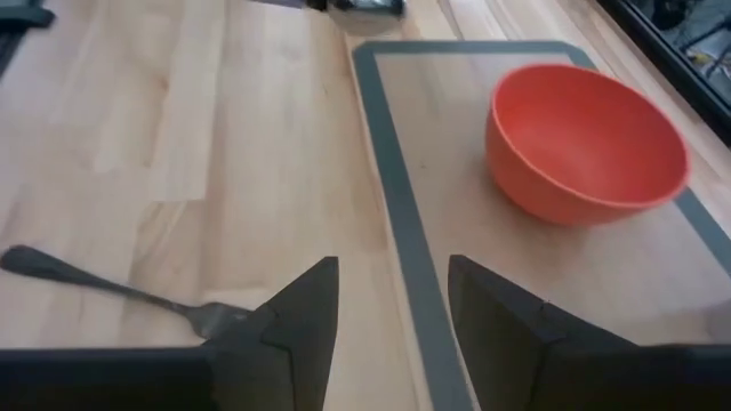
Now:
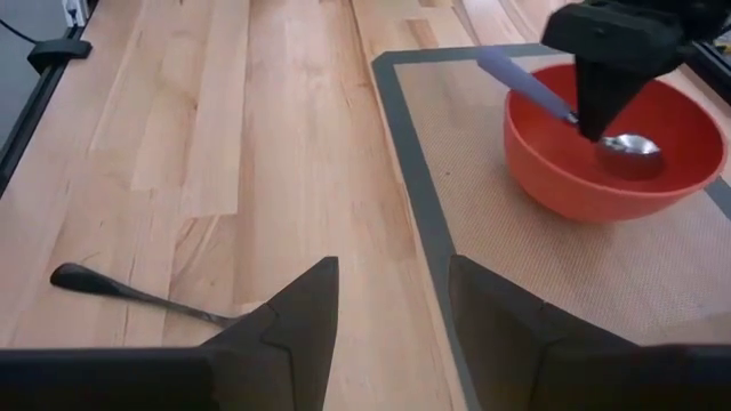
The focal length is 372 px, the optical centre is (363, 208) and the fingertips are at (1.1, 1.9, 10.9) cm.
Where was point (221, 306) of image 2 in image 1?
[184, 294]
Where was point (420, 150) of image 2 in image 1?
[397, 141]
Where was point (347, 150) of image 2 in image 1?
[323, 138]
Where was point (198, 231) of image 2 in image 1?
[163, 216]
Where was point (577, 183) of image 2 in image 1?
[558, 187]
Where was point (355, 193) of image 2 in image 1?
[328, 183]
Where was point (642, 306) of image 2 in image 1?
[606, 306]
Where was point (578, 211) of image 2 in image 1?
[554, 214]
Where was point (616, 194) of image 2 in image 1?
[594, 202]
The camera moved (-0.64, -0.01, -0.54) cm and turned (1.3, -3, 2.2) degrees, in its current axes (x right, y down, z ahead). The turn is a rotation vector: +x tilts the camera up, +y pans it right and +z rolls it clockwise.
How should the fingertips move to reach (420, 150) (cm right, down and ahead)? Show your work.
Match in image 1: (397, 141)
Lens distortion: small
With the camera's turn undone = (397, 141) rotated by (-1.3, 3, -2.2) degrees = (414, 148)
Shift in x = 414 − 420 = -6 px, too small to triangulate
Depth by eye ≈ 35.3 cm
Right of the camera = (x − centre x) × depth ÷ focal length = (420 − 363) × 35.3 ÷ 372 = 5.4 cm
Down from the camera = (y − centre y) × depth ÷ focal length = (150 − 208) × 35.3 ÷ 372 = -5.5 cm
From the fingertips = (right, down, depth) − fingertips = (5.4, -5.5, 35.3) − (1.1, 1.9, 10.9) = (4.3, -7.4, 24.4) cm
Between the fingers? no
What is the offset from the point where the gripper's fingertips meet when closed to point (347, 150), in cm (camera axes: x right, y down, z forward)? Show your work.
Match in image 1: (323, 138)
Lens distortion: small
With the camera's turn undone = (323, 138) rotated by (-1.3, 3, -2.2) degrees = (340, 148)
Shift in x = 340 − 347 = -7 px, too small to triangulate
Depth by eye ≈ 35.1 cm
Right of the camera = (x − centre x) × depth ÷ focal length = (347 − 363) × 35.1 ÷ 372 = -1.5 cm
Down from the camera = (y − centre y) × depth ÷ focal length = (150 − 208) × 35.1 ÷ 372 = -5.5 cm
From the fingertips = (right, down, depth) − fingertips = (-1.5, -5.5, 35.1) − (1.1, 1.9, 10.9) = (-2.6, -7.4, 24.2) cm
Between the fingers? no
